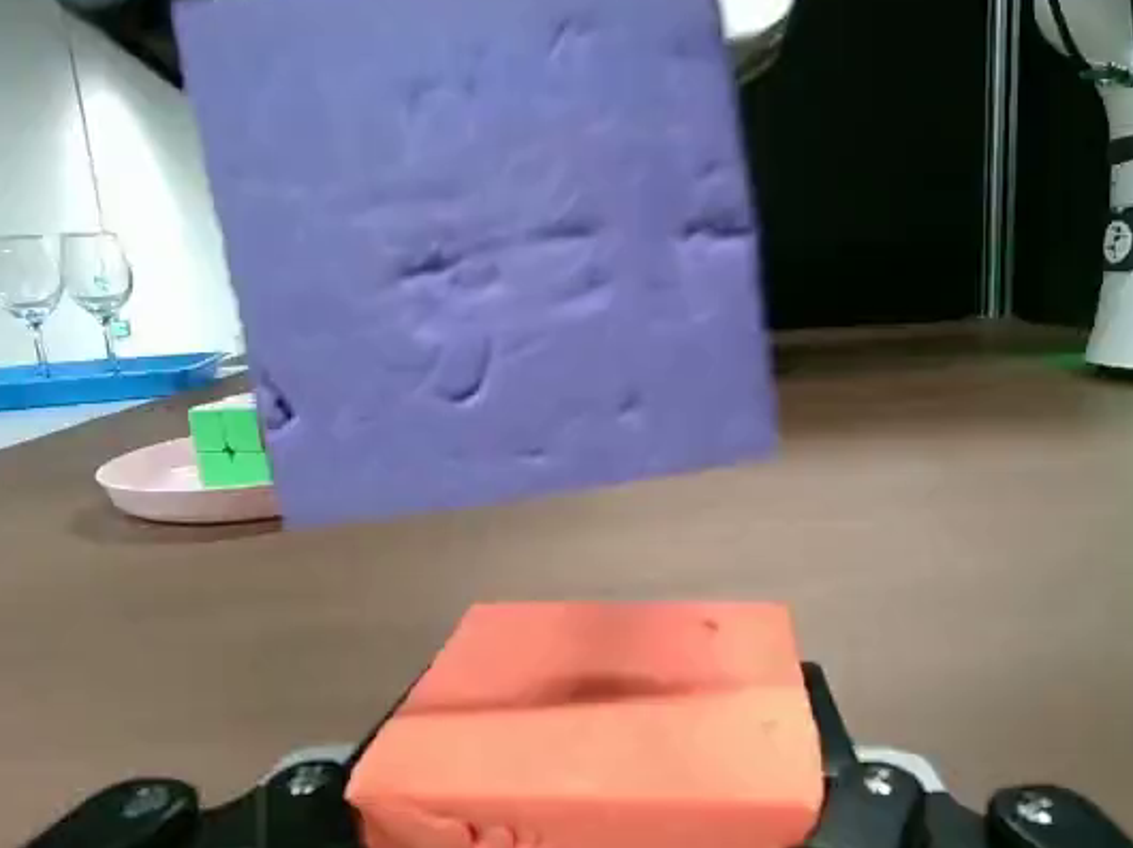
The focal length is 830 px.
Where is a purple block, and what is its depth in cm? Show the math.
Position in the image: (486, 223)
Endpoints: (229, 265), (750, 181)
Apparent size = √((750 - 229)² + (265 - 181)²) = 528 px
True size ≈ 5.6 cm
Depth = focal length × true size / apparent size = 830 × 5.6 / 528 = 8.8 cm
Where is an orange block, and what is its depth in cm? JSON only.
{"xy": [591, 755], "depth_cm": 10.9}
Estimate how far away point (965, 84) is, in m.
1.32
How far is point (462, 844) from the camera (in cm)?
10.1
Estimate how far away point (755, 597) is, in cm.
30.7
